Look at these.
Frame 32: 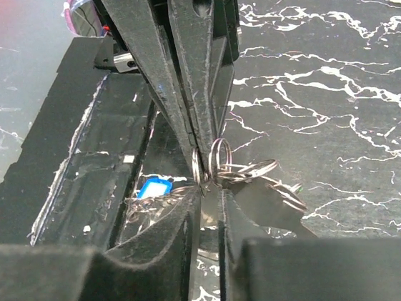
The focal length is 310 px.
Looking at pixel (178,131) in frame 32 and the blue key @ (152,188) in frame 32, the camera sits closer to pixel (178,131) in frame 32.
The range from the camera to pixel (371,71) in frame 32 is 34.0 cm.
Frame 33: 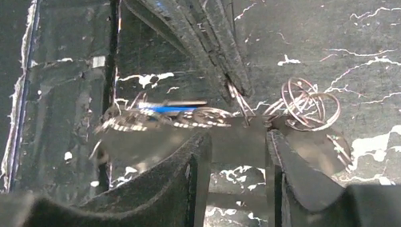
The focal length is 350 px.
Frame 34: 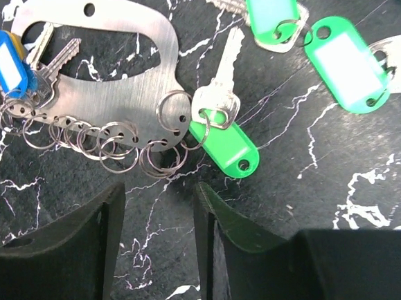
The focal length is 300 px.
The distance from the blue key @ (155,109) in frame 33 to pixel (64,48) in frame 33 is 9.6 cm.
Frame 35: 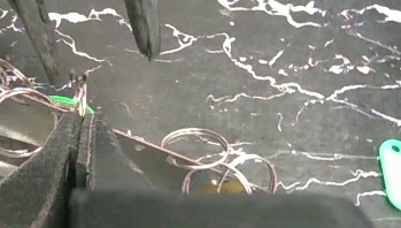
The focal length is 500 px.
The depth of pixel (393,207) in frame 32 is 25.3 cm.
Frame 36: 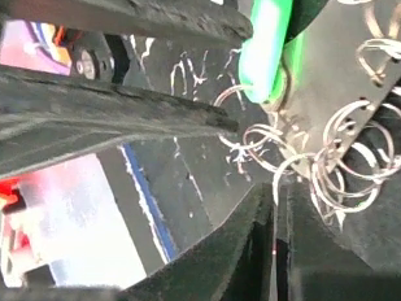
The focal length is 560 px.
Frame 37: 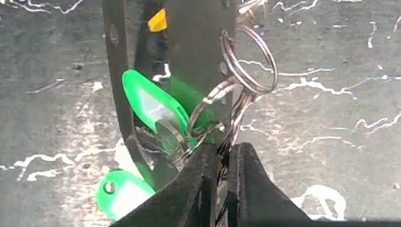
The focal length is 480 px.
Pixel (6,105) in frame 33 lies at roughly 28.6 cm from the camera.
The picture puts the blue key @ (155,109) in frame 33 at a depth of 26.1 cm.
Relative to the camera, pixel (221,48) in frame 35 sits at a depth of 36.8 cm.
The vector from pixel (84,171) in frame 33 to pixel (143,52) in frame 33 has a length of 9.7 cm.
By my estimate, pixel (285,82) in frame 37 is 23.1 cm from the camera.
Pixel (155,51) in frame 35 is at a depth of 15.4 cm.
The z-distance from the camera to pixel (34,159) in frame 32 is 31.3 cm.
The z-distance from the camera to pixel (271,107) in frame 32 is 32.3 cm.
